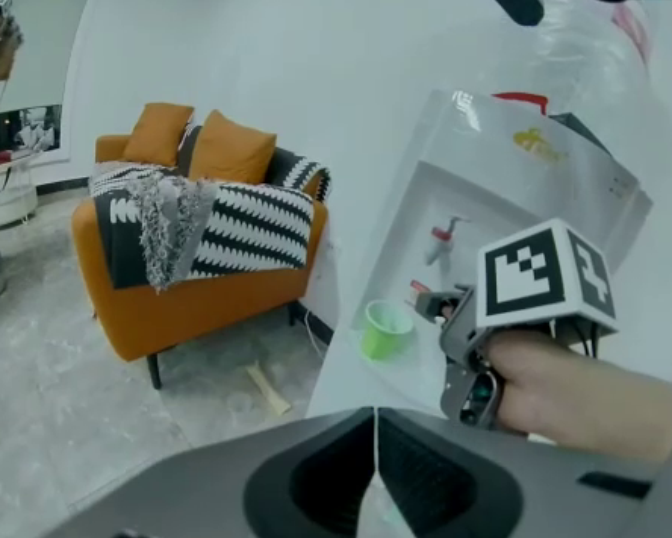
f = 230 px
Of the spot at (345, 155) and the spot at (286, 137), nearest the camera position is the spot at (345, 155).
Of the spot at (571, 302) and the spot at (447, 226), the one nearer the lens is the spot at (571, 302).
In the real scene, the spot at (447, 226) and the spot at (571, 302) are separated by 18.7 cm, point to point.
Of the spot at (545, 159) and the spot at (211, 355), the one in front from the camera's view is the spot at (545, 159).
A string stretched from the spot at (545, 159) to the spot at (211, 355) would measure 96.1 cm.
The distance from the camera to the spot at (233, 214) is 52.5 cm.
